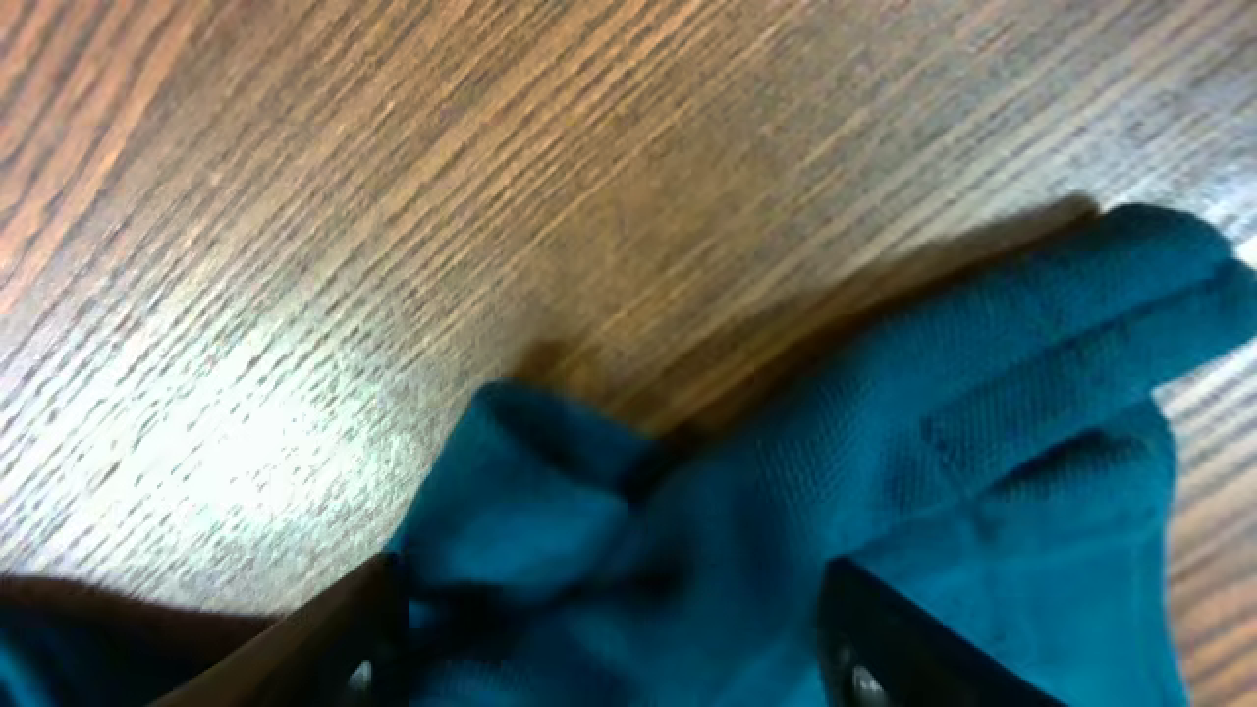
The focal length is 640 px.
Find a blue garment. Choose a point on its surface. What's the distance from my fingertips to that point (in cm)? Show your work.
Where the fingertips would meet: pixel (621, 585), depth ≈ 9.5 cm
Blue garment: pixel (957, 462), depth ≈ 9.3 cm
Forward = object depth − fingertip depth = 9.3 − 9.5 = -0.2 cm
Right of the fingertips ≈ 5.0 cm
Down from the fingertips ≈ -1.8 cm
Distance = √(forward² + right² + down²) = √((-0.2)² + 5.0² + (-1.8)²) = 5.3 cm
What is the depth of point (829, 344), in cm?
9.6
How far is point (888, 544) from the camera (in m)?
0.097
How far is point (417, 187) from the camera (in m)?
0.091
